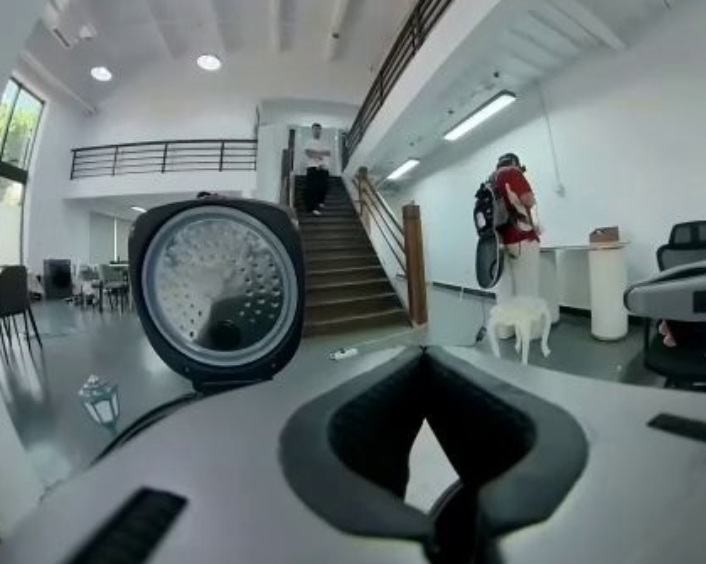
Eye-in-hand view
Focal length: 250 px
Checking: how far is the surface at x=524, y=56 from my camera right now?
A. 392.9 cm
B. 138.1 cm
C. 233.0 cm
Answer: B
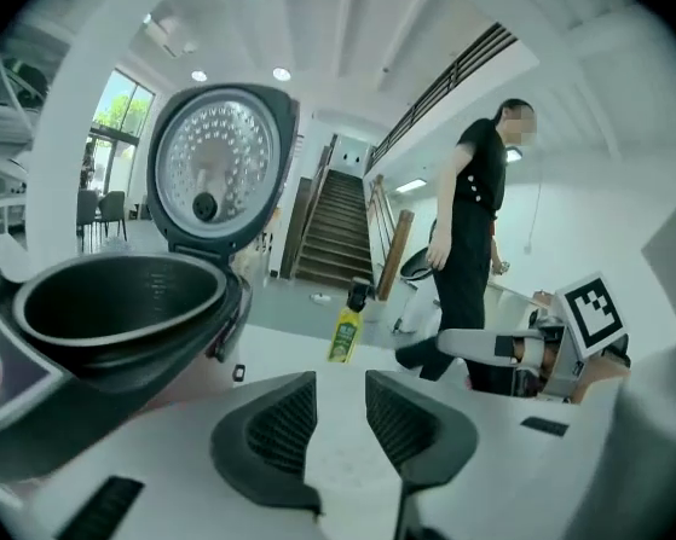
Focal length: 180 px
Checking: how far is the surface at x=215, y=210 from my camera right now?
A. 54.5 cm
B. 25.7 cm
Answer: B
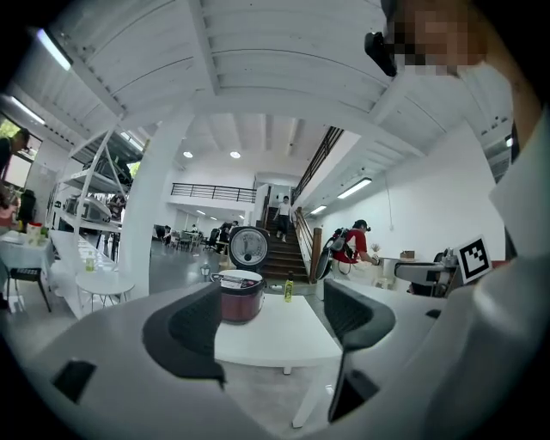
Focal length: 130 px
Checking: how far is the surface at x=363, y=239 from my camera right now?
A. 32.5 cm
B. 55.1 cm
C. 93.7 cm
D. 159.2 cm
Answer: D
